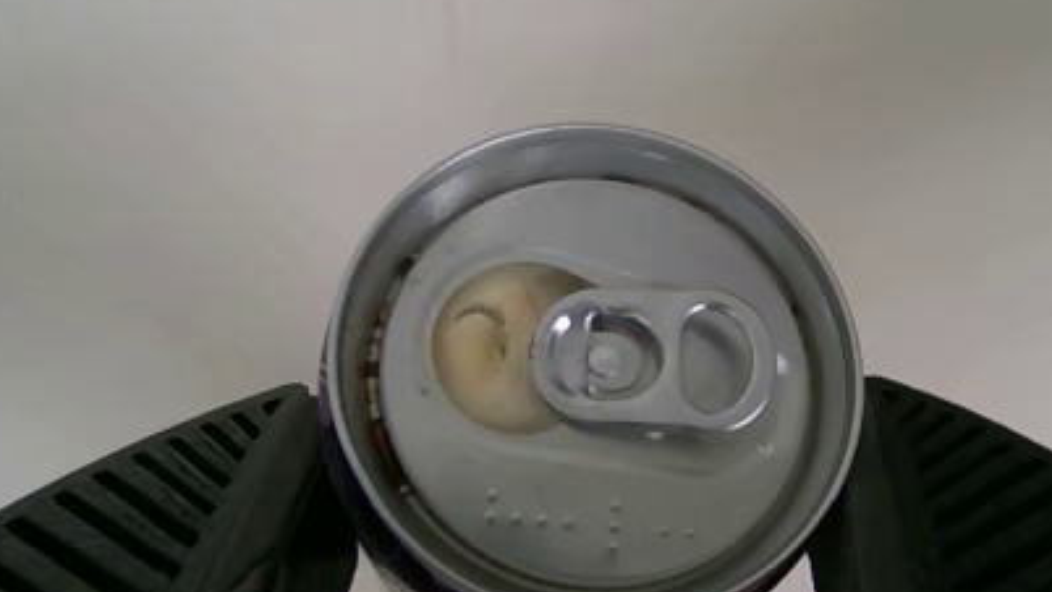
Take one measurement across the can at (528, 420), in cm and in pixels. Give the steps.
Actual size ≈ 5.8 cm
Edges: (350, 506), (834, 275)
Size in pixels = √((834 − 350)² + (506 − 275)²) = 536 px
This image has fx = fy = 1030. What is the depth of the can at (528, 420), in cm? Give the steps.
Distance from the camera = focal length × actual size / size in pixels = 1030 × 5.8 / 536 = 11.1 cm
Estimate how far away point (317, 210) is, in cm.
31.8
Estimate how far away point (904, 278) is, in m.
0.369
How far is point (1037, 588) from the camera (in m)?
0.088
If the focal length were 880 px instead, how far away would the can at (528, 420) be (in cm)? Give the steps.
Distance from the camera = focal length × actual size / size in pixels = 880 × 5.8 / 536 = 9.5 cm
